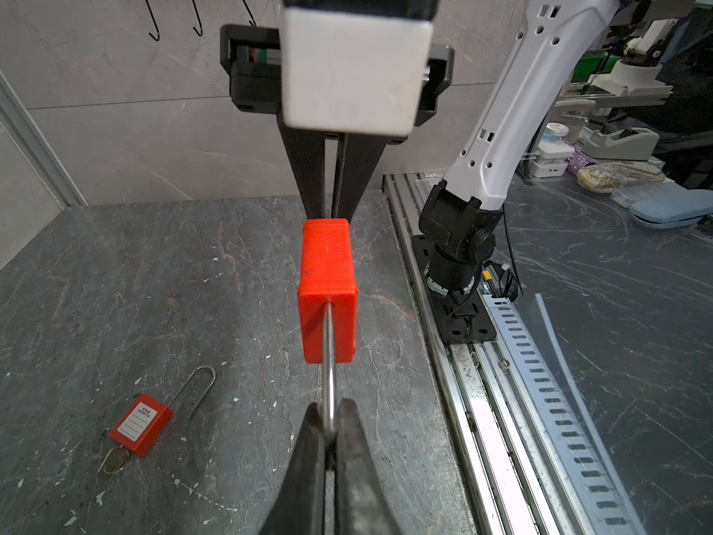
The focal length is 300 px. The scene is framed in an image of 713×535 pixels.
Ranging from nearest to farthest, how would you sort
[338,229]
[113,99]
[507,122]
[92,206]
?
[338,229]
[507,122]
[113,99]
[92,206]

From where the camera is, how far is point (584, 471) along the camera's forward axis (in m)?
0.318

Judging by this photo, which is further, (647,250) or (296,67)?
(647,250)

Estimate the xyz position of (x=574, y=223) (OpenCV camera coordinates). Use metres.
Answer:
(0.391, -0.076, 0.577)

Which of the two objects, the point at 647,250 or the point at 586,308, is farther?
the point at 647,250

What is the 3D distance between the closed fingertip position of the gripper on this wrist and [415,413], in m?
0.282

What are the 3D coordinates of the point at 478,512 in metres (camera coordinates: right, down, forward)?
(0.110, 0.210, 0.297)

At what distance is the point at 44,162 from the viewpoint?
56.5cm

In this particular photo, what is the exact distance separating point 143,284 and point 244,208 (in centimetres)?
23.3

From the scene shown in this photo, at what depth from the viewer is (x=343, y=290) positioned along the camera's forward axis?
0.102 meters

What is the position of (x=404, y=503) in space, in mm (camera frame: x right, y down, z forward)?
(43, 204, 294)

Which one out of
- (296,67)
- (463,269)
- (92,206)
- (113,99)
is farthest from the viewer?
(92,206)

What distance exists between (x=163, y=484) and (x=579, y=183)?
83.1cm

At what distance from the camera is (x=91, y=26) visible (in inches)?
18.08

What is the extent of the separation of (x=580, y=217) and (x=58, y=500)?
2.707 ft

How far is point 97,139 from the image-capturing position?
576mm

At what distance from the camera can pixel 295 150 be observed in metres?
0.130

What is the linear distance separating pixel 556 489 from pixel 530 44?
1.279 feet

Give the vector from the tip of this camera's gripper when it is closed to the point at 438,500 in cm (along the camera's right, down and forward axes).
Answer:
(8.4, 15.6, 20.2)

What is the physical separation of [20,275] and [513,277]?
81.8cm

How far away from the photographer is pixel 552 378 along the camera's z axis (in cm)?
38.0

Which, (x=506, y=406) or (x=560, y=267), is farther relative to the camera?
(x=560, y=267)

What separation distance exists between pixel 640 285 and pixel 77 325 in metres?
0.826

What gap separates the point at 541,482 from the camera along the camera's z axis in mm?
310

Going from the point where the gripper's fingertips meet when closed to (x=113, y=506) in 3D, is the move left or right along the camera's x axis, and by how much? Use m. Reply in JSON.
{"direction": "left", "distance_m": 0.225}

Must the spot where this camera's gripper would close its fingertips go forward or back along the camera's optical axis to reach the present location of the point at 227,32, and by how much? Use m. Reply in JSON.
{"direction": "forward", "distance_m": 0.019}

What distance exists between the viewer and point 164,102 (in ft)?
1.808
